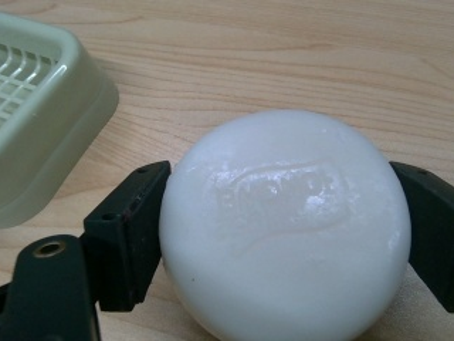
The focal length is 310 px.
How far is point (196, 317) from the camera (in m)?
0.071
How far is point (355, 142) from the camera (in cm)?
8.0
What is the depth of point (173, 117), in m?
0.148
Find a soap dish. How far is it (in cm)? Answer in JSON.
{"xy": [36, 95], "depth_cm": 11.7}
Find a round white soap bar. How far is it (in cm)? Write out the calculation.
Pixel: (284, 213)
Endpoints: (161, 225), (409, 225)
Apparent span = 409 - 161 = 248 px
Physical span: about 6.0 cm
Depth = focal length * physical span / apparent span = 310 * 6.0 / 248 = 7.5 cm
